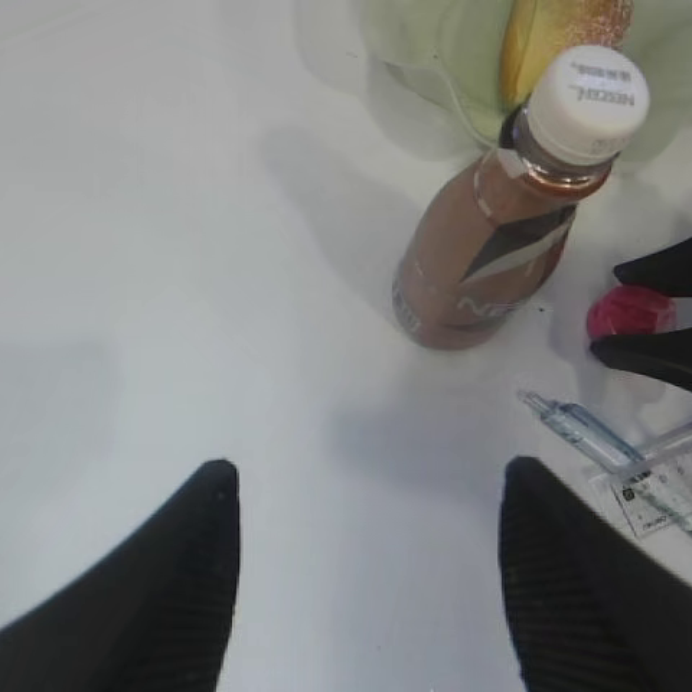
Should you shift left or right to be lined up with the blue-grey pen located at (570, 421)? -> right
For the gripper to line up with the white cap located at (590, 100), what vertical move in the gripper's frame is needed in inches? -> up by 2 inches
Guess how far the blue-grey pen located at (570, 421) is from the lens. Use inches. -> 13 inches
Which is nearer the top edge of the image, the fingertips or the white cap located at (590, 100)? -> the white cap located at (590, 100)
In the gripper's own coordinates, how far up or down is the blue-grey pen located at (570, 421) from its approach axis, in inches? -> down by 4 inches
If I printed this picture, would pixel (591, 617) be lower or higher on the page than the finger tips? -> lower
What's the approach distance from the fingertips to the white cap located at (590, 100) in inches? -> 4 inches
